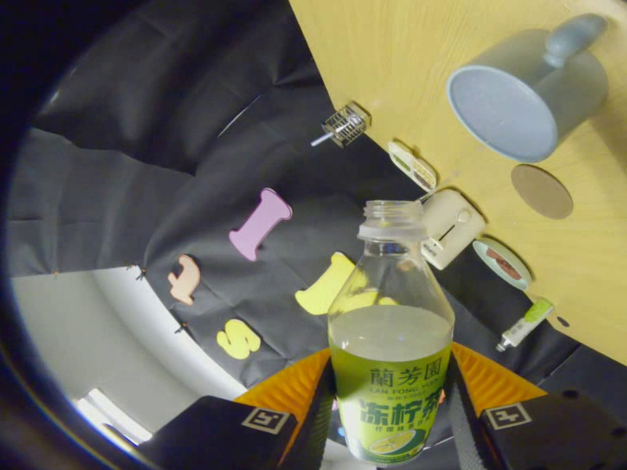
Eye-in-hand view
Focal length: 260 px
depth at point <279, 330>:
1.020 meters
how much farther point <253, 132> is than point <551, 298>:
0.474 meters
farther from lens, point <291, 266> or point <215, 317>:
Point <215, 317>
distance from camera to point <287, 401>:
0.081 meters
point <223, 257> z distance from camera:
1.050 meters
